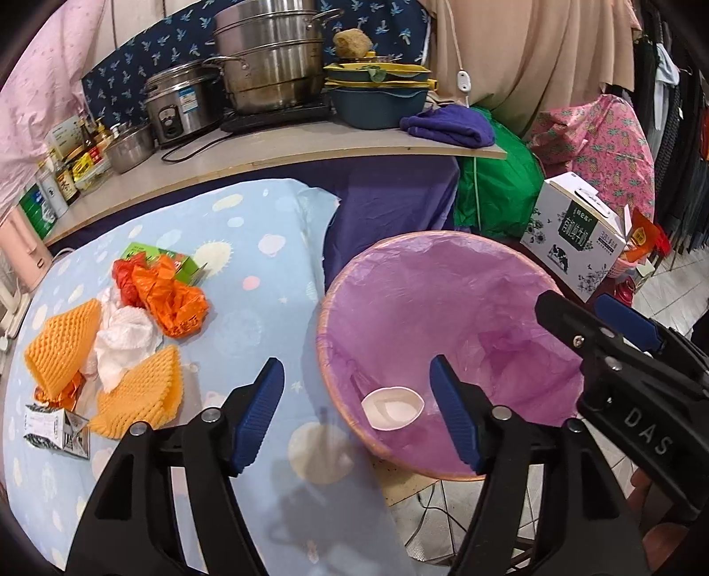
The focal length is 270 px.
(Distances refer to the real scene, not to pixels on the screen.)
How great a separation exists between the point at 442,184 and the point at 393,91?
262mm

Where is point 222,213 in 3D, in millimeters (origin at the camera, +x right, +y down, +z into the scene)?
(-202, -112, 368)

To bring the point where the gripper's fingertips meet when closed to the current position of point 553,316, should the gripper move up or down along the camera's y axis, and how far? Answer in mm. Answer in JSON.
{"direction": "up", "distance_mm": 21}

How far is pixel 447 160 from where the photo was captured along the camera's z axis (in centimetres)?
56.3

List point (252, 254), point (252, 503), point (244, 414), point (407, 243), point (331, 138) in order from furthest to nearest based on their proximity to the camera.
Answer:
point (331, 138) > point (252, 254) > point (407, 243) > point (252, 503) > point (244, 414)

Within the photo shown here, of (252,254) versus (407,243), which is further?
(252,254)

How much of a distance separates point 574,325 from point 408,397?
0.214 metres

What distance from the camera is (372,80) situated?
0.403m

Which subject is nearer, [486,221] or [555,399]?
[555,399]

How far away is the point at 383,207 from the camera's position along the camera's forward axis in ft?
2.121

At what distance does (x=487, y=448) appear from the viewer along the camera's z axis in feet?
0.201

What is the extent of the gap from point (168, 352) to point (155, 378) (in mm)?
26

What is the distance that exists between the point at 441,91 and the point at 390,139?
0.500m

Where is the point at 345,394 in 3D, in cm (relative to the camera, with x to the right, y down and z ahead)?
(-0.7, 7.7, 18.7)

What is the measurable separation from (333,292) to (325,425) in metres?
0.111

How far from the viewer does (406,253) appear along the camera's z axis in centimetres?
28.7

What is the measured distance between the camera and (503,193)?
1.934 feet

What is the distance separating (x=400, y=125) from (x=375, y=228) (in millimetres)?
274

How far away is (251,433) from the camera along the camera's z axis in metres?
0.075

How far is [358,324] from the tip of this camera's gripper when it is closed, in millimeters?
144

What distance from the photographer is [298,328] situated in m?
0.249

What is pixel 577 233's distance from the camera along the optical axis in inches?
19.85

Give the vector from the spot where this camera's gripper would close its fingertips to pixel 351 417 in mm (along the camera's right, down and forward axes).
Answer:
(-2, 50, 34)

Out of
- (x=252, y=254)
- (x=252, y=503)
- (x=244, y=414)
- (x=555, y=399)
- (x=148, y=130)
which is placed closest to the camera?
(x=244, y=414)

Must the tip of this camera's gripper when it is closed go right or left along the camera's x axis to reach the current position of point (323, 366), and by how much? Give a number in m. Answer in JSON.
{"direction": "left", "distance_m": 0.023}

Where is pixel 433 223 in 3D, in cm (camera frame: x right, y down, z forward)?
(20.4, -16.8, 68.1)

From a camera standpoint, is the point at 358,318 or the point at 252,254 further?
the point at 252,254
